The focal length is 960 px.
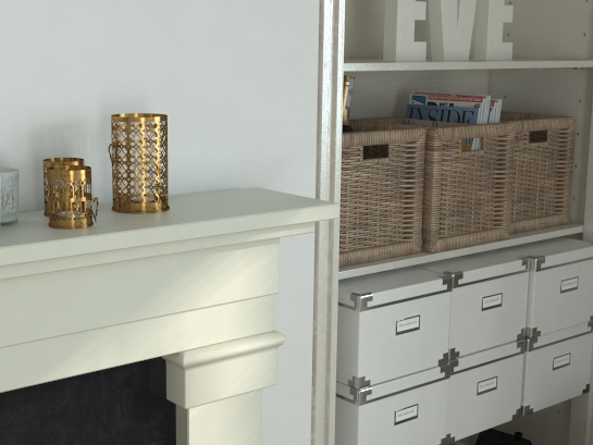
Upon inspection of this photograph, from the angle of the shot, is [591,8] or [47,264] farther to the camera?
[591,8]

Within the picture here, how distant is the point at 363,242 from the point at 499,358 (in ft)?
1.47

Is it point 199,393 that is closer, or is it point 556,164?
point 199,393

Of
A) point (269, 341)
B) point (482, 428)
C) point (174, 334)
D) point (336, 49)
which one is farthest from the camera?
point (482, 428)

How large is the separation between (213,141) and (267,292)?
28 centimetres

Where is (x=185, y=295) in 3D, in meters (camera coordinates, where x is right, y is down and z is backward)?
(-0.16, 0.11, -1.41)

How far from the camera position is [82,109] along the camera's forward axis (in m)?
1.44

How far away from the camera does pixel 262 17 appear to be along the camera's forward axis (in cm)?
164

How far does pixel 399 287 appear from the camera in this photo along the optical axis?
6.30 feet

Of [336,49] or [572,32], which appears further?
[572,32]

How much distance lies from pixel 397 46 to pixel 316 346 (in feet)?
2.20

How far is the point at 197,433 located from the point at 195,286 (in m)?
0.24

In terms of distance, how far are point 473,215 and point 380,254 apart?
29 centimetres

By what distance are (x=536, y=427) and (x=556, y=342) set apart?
43 cm

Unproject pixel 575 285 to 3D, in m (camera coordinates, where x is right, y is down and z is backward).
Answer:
(0.66, 0.15, -2.32)

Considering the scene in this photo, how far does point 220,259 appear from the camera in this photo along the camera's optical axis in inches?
56.6

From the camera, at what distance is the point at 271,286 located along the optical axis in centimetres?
151

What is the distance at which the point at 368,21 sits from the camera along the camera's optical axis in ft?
7.60

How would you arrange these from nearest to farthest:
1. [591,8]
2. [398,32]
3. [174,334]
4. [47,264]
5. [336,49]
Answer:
[47,264] < [174,334] < [336,49] < [398,32] < [591,8]

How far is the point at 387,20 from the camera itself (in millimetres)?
2060

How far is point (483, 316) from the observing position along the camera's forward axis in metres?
2.13

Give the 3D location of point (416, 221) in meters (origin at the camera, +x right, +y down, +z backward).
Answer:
(0.26, 0.00, -2.08)

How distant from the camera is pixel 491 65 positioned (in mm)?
2119
